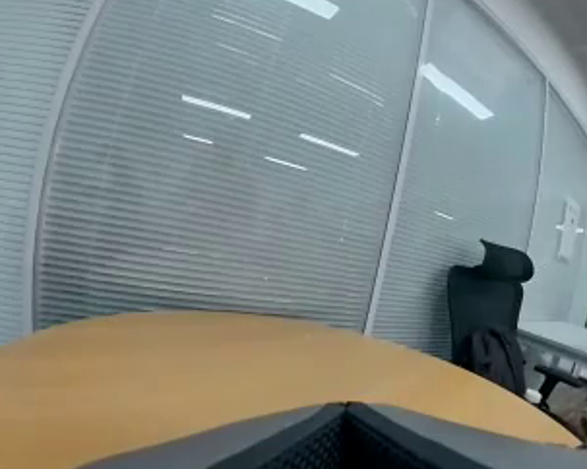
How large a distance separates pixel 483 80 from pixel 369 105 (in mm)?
719

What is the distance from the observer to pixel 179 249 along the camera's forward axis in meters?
0.811

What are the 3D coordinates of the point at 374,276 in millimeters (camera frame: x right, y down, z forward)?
(290, 149, 1011)

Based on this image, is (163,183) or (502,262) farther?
(502,262)

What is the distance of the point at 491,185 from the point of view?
1.194 m

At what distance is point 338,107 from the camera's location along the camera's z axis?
3.036ft

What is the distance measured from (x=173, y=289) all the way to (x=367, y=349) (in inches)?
22.13

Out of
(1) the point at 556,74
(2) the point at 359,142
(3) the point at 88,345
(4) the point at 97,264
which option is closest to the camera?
(3) the point at 88,345

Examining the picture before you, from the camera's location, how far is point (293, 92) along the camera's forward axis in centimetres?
87.6

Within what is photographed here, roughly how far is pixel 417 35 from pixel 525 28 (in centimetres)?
108.2

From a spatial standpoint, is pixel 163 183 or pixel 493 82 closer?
pixel 163 183

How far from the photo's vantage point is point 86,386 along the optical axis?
0.362m

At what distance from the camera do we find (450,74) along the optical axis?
107.1cm

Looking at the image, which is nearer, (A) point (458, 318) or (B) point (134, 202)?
(B) point (134, 202)

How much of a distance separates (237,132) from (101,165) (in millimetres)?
378

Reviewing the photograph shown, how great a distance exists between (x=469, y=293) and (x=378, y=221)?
0.515 m

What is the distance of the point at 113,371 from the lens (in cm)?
42.4

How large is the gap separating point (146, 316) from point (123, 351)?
8.04 inches

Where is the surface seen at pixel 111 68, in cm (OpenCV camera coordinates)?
(-50.5, -45.3, 71.0)

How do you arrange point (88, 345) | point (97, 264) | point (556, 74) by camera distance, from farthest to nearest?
point (556, 74)
point (97, 264)
point (88, 345)

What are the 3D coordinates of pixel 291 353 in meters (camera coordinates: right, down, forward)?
(-0.009, 0.266, 0.625)

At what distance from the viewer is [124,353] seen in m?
0.492

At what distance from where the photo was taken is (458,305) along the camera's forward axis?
1023 millimetres
